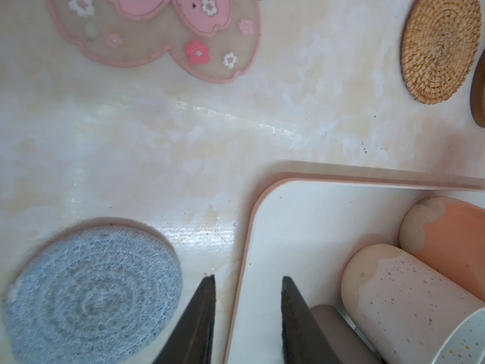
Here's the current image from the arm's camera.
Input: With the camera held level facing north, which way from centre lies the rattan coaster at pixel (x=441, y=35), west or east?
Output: East
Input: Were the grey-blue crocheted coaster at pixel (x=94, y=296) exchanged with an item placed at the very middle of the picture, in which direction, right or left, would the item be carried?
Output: Left
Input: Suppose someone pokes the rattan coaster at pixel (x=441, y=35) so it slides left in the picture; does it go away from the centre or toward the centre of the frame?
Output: Toward the centre
